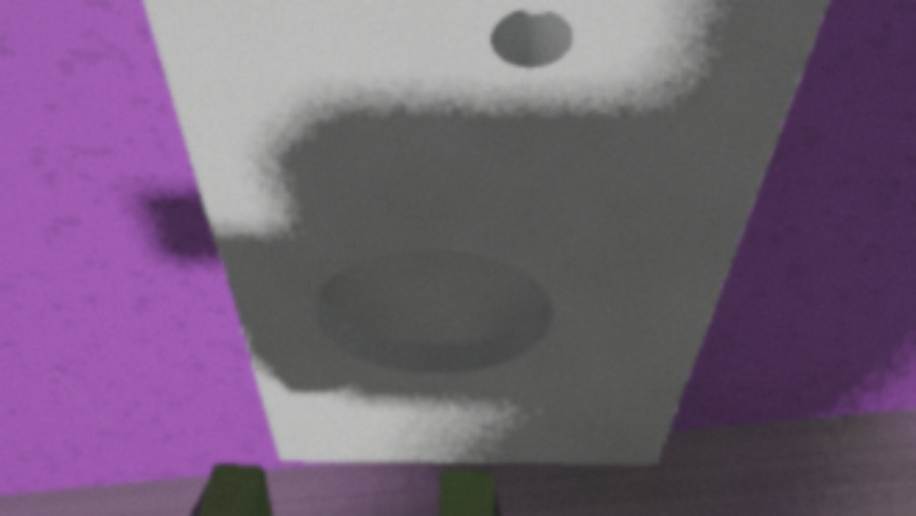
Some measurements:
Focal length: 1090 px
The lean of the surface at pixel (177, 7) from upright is 90 deg.
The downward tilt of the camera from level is 34 deg.
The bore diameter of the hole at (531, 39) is 0.8 centimeters.
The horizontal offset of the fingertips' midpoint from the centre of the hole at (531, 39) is 6.4 centimeters.
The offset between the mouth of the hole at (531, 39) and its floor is 0.7 centimeters.
